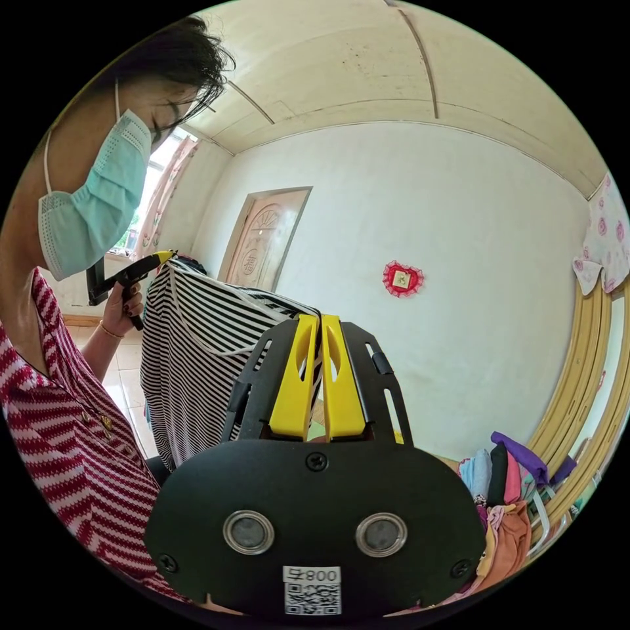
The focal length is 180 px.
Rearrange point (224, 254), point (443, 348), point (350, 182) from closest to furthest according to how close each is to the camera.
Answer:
point (443, 348) < point (350, 182) < point (224, 254)

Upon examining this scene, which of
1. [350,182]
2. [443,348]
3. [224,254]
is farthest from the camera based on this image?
[224,254]

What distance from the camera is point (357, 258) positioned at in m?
1.841

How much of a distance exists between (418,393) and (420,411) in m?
0.171

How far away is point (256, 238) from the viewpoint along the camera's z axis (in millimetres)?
2784

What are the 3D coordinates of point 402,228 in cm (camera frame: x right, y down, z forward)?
(85.4, -92.3, 160.6)

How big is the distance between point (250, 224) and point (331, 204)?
1.668 m

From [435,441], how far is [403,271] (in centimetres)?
165.0

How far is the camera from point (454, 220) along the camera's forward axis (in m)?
1.327

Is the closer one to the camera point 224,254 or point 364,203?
point 364,203

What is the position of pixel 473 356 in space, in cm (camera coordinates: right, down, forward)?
(133.6, 30.2, 122.6)

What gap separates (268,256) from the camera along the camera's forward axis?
2.571 metres

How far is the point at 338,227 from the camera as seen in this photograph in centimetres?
196.4

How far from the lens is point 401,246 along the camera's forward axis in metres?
1.617

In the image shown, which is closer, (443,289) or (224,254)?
(443,289)

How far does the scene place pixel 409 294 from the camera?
62.05 inches

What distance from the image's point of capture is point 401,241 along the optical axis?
1.615 meters

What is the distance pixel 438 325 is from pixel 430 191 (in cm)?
139.4

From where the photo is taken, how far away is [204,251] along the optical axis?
126.28 inches

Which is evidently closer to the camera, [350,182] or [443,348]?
[443,348]

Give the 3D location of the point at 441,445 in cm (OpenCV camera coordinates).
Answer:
(114.4, 115.6, 123.4)

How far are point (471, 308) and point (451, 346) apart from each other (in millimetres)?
380

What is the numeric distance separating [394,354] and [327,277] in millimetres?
1062
